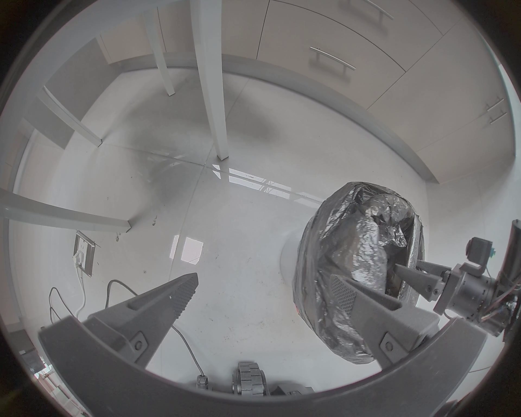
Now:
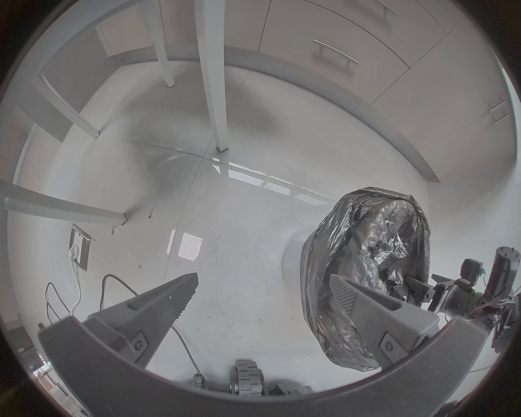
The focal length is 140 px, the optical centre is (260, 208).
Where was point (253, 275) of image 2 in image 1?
[254, 279]
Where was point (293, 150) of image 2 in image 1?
[291, 156]
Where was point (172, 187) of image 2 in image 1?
[175, 195]
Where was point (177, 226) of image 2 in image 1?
[180, 232]
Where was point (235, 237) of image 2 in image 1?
[236, 242]
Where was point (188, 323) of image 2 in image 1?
[192, 326]
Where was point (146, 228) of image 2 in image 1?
[150, 234]
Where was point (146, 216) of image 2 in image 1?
[150, 222]
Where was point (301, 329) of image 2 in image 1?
[302, 331]
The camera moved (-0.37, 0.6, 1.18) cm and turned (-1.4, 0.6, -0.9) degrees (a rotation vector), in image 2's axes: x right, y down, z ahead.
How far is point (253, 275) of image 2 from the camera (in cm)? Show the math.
Match in image 1: (254, 279)
Lens distortion: small
Without the rotation = (254, 279) rotated by (1.4, -0.6, 0.9) degrees = (252, 275)
Shift in x = 252 − 253 = -1 px, too small to triangulate
Depth ≈ 32.1 cm
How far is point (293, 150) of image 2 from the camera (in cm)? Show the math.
Match in image 1: (291, 156)
Lens distortion: small
Without the rotation = (291, 156) rotated by (1.4, -0.6, 0.9) degrees = (291, 153)
Shift in y = 153 − 150 = 3 px, too small to triangulate
Depth ≈ 39.7 cm
